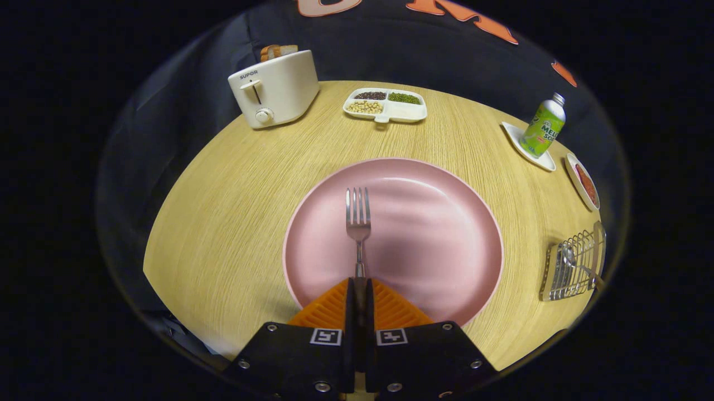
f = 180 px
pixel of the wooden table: (223, 212)
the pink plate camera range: 0.179 m
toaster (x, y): (274, 89)
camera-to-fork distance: 0.182 m
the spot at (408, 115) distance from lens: 0.287 m
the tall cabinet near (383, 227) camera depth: can't see any tall cabinet
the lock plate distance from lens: not in frame
